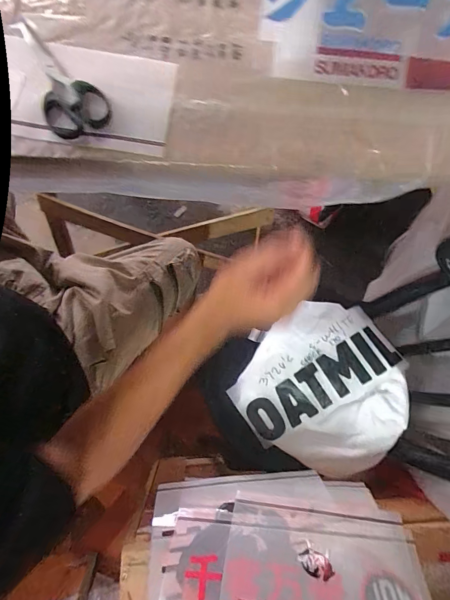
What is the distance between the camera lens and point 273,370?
63.7 centimetres

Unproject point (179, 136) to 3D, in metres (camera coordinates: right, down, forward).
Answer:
(-0.052, -0.188, 0.388)

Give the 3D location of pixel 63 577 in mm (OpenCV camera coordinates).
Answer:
(-441, 759, 925)

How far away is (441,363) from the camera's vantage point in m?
0.618

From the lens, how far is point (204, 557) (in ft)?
1.466

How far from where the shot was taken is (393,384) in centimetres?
61.4

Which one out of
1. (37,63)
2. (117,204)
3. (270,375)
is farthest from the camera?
(117,204)

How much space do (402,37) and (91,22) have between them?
379 millimetres

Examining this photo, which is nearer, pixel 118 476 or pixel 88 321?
pixel 88 321

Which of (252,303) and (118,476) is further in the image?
(118,476)

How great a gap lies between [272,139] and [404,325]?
54.4cm

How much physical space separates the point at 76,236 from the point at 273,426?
3.136 feet

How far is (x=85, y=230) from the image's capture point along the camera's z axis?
120.4 centimetres

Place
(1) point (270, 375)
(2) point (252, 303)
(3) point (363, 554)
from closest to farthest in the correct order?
(2) point (252, 303), (3) point (363, 554), (1) point (270, 375)

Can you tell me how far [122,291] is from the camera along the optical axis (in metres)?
0.585

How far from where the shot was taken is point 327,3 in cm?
38.9

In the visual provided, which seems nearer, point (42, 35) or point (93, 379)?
point (42, 35)

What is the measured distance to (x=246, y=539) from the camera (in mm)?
466

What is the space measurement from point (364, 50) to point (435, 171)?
171mm

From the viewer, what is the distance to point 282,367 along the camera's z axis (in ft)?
2.091

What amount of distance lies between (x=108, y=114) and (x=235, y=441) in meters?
0.926

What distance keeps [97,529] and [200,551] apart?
2.444 feet

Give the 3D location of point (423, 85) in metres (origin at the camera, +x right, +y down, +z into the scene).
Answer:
(0.252, -0.271, 0.429)
